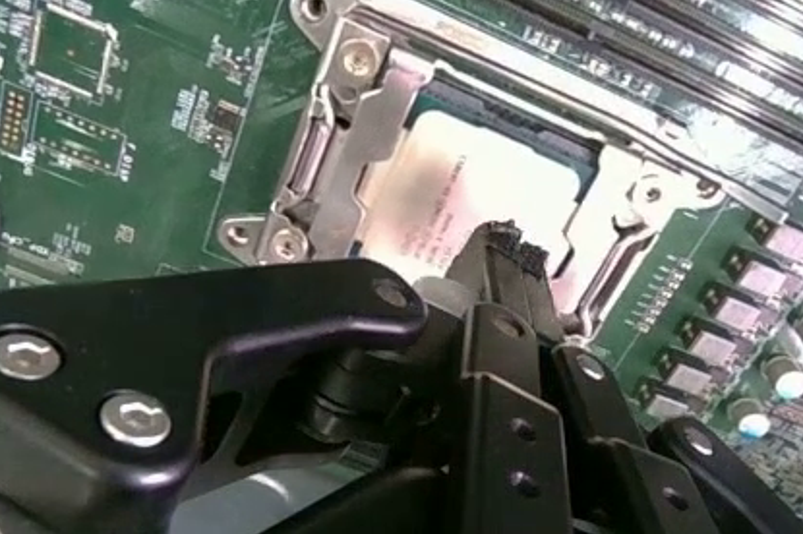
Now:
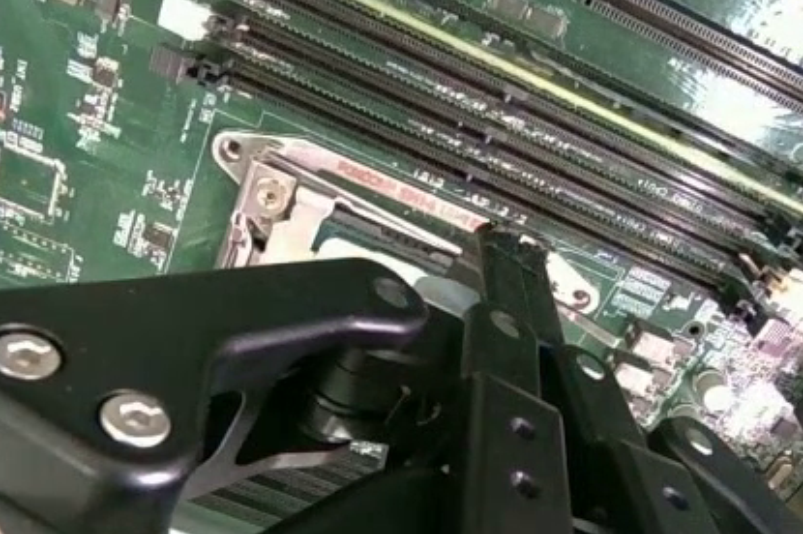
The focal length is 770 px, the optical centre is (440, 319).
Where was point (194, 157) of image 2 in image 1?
[268, 18]
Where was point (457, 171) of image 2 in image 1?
[578, 27]
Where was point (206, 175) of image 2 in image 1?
[281, 40]
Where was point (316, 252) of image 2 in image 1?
[409, 130]
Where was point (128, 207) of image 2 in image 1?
[190, 82]
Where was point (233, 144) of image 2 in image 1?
[314, 0]
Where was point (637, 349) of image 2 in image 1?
[771, 244]
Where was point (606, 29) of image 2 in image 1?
out of view
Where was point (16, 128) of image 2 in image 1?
out of view
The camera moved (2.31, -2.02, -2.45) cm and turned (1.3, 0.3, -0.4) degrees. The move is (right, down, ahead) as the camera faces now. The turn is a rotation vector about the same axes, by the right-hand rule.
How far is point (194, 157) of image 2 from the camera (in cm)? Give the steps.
In image 1: (268, 18)
Lens distortion: small
Corrected for the turn = (268, 18) rotated by (-1.3, -0.3, 0.4) degrees = (267, 36)
Disparity in y = 36 − 157 = -121 px
Pixels from centre = 36 − 319 = -283 px
Depth = (focal length × move down − pixels from centre × move ahead) / disparity = (770 × (-2.02) − (-283) × (-2.45)) / (-121) = (-1555.4 − 693.35) / (-121) = -2248.75 / (-121) = 18.6 cm
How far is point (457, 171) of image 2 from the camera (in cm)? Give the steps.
In image 1: (578, 27)
Lens distortion: small
Corrected for the turn = (578, 27) rotated by (-1.3, -0.3, 0.4) degrees = (575, 48)
Disparity in y = 48 − 171 = -123 px
Pixels from centre = 48 − 319 = -271 px
Depth = (focal length × move down − pixels from centre × move ahead) / disparity = (770 × (-2.02) − (-271) × (-2.45)) / (-123) = (-1555.4 − 663.95) / (-123) = -2219.35 / (-123) = 18.0 cm
